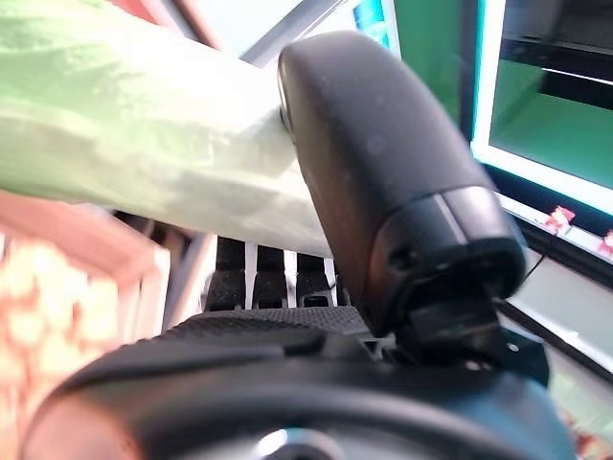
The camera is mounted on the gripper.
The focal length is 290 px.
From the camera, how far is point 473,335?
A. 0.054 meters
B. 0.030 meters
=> A
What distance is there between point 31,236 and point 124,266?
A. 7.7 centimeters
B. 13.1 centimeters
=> B
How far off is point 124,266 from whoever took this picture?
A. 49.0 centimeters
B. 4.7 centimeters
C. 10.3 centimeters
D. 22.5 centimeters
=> A
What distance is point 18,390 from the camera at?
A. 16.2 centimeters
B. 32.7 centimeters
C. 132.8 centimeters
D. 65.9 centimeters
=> B
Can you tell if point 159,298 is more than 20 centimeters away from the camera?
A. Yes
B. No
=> A
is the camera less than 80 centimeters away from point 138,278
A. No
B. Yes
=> B
